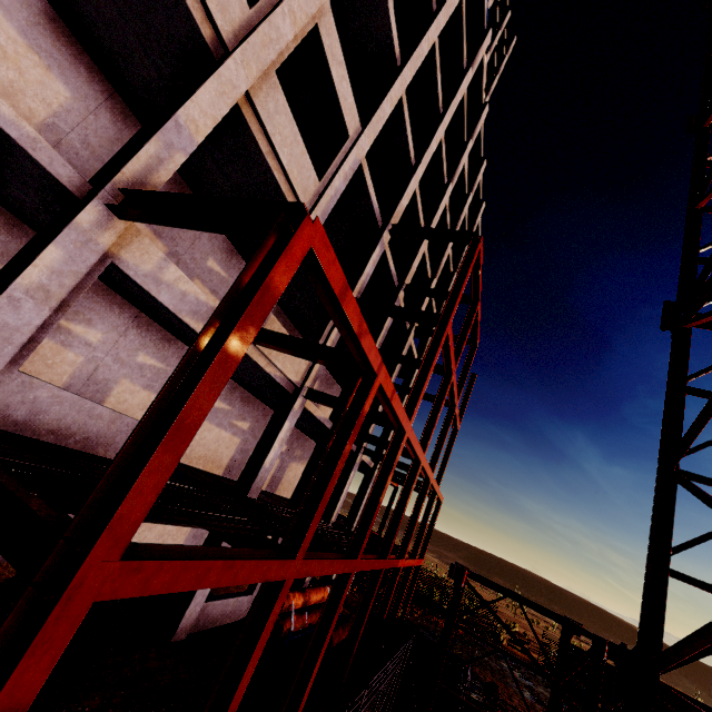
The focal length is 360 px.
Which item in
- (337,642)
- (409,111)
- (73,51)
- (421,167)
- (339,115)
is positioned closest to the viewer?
(73,51)

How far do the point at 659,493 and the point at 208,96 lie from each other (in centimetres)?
978

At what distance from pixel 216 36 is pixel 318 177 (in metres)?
4.23

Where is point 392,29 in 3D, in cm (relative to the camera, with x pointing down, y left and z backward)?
(-1126, -125, -1228)

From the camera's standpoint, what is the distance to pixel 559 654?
306 inches

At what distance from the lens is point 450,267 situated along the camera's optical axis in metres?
27.5

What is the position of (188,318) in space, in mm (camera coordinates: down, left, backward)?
(-816, 3665, -7793)

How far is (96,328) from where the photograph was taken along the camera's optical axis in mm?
9922

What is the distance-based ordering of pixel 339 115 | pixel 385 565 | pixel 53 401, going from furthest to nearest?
1. pixel 385 565
2. pixel 339 115
3. pixel 53 401

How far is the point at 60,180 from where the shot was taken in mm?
5395

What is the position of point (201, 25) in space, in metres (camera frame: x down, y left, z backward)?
(-6.19, 2.88, -6.66)

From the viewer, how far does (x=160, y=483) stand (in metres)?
3.25

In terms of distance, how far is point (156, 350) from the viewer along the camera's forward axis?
11688 millimetres

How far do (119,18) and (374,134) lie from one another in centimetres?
754

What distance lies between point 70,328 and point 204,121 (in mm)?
6470

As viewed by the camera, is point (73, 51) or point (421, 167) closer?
point (73, 51)

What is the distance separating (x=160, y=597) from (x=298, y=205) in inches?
532

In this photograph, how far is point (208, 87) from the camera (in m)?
6.75

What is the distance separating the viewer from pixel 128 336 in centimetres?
1077

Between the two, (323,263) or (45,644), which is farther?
(323,263)

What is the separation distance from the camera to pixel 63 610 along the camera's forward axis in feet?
9.00

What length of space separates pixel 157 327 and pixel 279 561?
8.89 meters

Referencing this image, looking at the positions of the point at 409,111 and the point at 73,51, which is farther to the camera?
the point at 409,111
